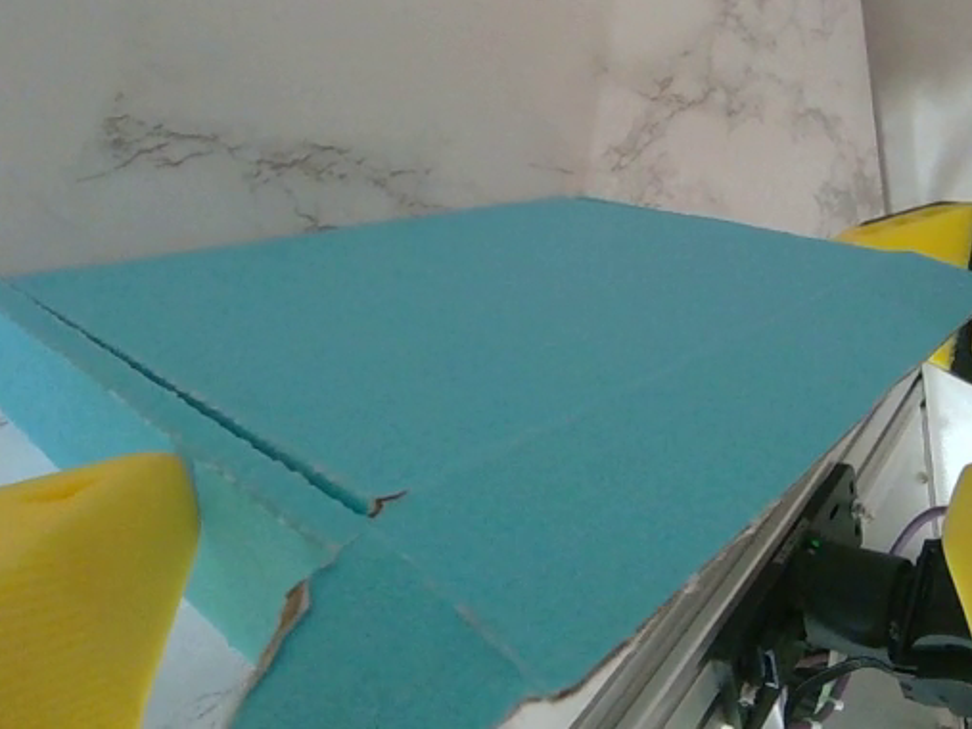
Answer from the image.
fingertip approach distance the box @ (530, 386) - 2.3 cm
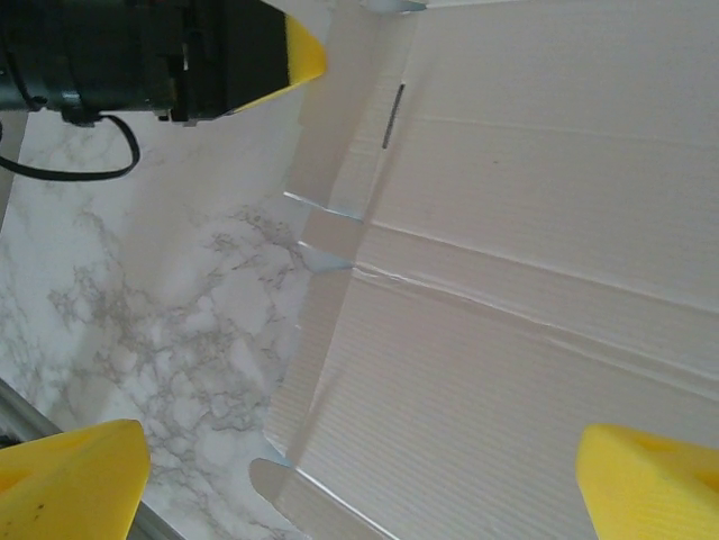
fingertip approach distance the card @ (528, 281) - 12.4 cm
